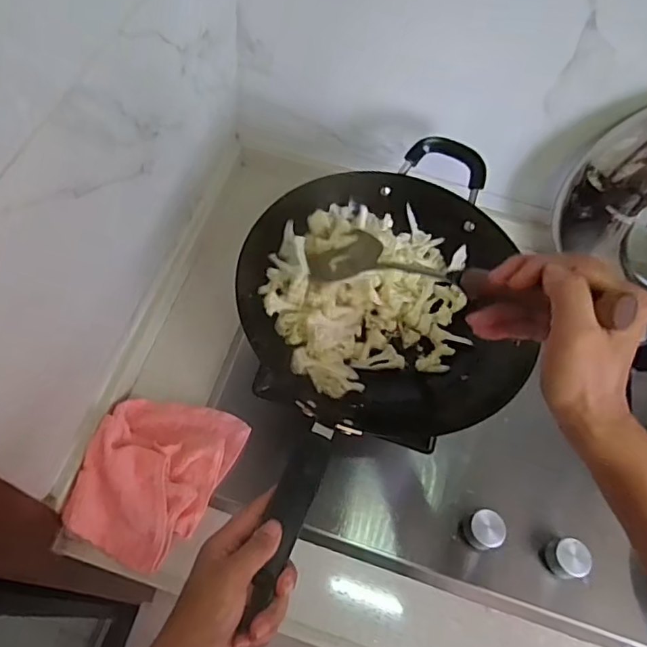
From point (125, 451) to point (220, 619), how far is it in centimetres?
24.2

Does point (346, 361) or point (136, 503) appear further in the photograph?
point (346, 361)

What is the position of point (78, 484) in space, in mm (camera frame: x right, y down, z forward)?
(-250, 163, 537)

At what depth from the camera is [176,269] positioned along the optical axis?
672 millimetres

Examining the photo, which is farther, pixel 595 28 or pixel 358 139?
pixel 358 139

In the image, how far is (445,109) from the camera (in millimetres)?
682

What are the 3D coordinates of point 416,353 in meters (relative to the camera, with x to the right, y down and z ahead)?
(0.104, 0.033, 0.633)

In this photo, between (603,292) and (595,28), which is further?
(595,28)

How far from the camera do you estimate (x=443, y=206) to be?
2.174 feet

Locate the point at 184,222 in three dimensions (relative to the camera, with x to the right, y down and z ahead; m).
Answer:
(-0.180, -0.131, 0.682)

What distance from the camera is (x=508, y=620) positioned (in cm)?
58.4

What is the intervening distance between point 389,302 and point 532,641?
14.78 inches

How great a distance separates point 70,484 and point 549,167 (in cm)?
65.8

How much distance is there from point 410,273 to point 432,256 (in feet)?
0.122

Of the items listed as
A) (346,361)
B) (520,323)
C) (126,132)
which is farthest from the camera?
(346,361)

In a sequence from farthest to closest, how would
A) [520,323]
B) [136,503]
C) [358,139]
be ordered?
[358,139] → [136,503] → [520,323]

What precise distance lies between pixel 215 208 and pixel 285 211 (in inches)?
6.05

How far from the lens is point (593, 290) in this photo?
32.2 centimetres

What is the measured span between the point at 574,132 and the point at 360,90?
25.9cm

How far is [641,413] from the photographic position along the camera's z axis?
702 mm

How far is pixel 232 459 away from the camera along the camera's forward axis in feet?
1.926

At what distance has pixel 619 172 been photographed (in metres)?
0.669

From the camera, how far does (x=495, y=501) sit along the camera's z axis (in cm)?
66.7
